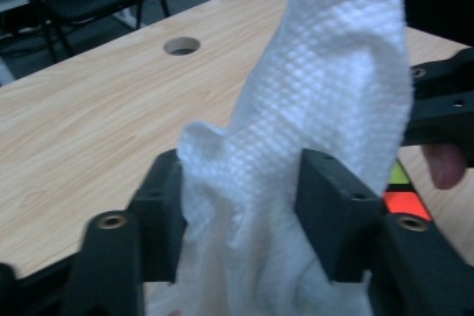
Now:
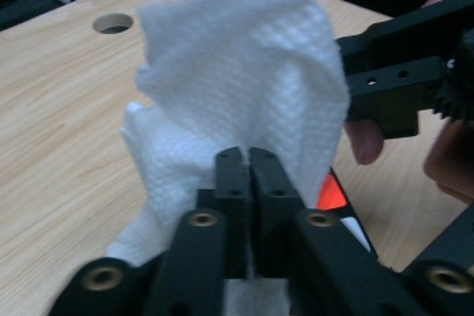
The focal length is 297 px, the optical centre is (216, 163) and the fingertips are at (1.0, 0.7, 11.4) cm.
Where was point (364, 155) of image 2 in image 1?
[443, 180]
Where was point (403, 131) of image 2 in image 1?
out of view
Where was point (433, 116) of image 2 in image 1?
out of view
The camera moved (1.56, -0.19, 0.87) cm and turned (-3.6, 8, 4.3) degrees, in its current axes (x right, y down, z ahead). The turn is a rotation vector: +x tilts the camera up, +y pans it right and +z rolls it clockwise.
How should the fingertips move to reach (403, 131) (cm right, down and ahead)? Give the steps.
Match in image 1: out of view, so can't triangulate
Depth ≈ 12.9 cm
Right of the camera = (x - centre x) · depth / focal length = (403 - 216) · 12.9 / 297 = 8.1 cm
Down from the camera = (y - centre y) · depth / focal length = (131 - 163) · 12.9 / 297 = -1.4 cm
From the fingertips = (right, down, depth) - fingertips = (8.1, -1.4, 12.9) - (1.0, 0.7, 11.4) = (7.1, -2.1, 1.5) cm
Would closing now pinch that exact spot? no
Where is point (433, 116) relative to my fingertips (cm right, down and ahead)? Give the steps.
Match in image 1: out of view, so can't triangulate
Depth ≈ 27.7 cm
Right of the camera ≈ 20.5 cm
Down from the camera ≈ -4.5 cm
From the fingertips = (right, down, depth) - fingertips = (20.5, -4.5, 27.7) - (1.0, 0.7, 11.4) = (19.5, -5.2, 16.3) cm
Would closing now pinch that exact spot? no
